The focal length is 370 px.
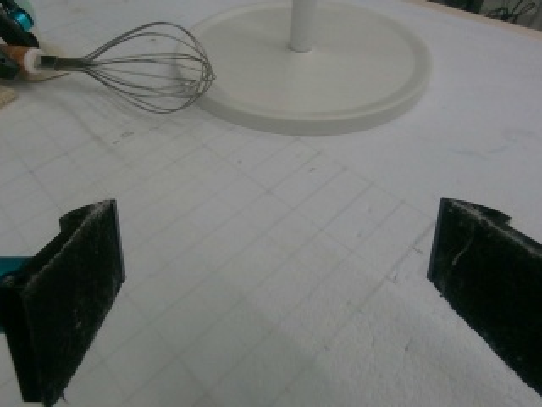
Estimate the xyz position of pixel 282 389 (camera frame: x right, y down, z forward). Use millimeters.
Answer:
(4, 72, 144)

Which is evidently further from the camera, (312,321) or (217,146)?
(217,146)

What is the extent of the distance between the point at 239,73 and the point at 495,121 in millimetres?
183

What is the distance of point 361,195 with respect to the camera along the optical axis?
215mm

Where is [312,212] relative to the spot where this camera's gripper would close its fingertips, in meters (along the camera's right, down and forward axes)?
(0.024, -0.001, 0.092)

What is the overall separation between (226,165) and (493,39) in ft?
0.946

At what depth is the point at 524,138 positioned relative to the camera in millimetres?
254

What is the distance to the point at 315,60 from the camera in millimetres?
297

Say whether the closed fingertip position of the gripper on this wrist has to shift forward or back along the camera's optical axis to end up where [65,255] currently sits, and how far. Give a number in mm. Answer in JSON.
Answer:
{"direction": "back", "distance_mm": 46}

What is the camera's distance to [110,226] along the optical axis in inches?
3.37

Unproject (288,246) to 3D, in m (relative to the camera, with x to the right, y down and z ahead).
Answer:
(0.009, 0.022, 0.189)

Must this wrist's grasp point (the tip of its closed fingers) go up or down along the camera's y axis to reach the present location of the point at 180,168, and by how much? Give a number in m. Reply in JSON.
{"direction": "up", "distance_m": 0.028}

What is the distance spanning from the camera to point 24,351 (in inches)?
2.22

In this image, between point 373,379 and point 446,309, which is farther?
point 446,309

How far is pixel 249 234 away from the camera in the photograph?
19.4 cm

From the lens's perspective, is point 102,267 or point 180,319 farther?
point 180,319

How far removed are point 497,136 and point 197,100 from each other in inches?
8.07

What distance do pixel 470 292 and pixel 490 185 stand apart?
0.533 ft

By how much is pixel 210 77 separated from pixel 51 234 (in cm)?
16.2

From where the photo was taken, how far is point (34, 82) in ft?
0.945

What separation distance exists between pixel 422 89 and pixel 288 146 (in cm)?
11.0

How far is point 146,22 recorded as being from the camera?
36.8cm

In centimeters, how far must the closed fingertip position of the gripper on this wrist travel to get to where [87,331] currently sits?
5.7

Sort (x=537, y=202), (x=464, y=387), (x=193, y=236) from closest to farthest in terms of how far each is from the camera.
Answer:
(x=464, y=387) < (x=193, y=236) < (x=537, y=202)

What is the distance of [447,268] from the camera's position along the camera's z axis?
9.3 centimetres

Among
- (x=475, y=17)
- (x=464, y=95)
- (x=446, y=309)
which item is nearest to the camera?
(x=446, y=309)

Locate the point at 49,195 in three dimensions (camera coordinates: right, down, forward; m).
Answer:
(-0.131, -0.005, 0.206)
